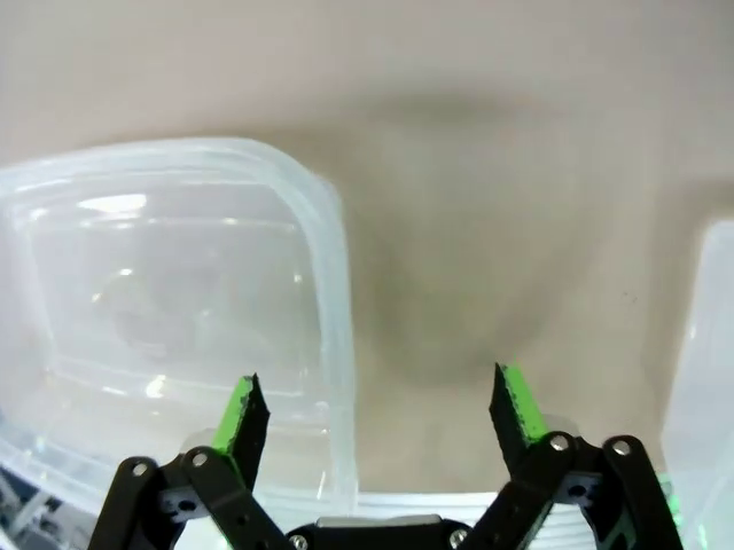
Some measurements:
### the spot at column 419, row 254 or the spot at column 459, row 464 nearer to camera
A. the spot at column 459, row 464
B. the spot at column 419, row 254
B. the spot at column 419, row 254

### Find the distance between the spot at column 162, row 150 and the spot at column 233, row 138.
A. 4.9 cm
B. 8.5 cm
A. 4.9 cm

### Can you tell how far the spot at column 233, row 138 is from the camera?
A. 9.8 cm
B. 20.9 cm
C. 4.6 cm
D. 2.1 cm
B. 20.9 cm

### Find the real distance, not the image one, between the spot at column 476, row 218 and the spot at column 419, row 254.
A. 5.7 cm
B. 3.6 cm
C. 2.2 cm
B. 3.6 cm

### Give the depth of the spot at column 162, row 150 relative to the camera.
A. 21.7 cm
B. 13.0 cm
A. 21.7 cm

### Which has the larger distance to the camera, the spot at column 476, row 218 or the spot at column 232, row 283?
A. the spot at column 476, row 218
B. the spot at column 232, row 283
B. the spot at column 232, row 283

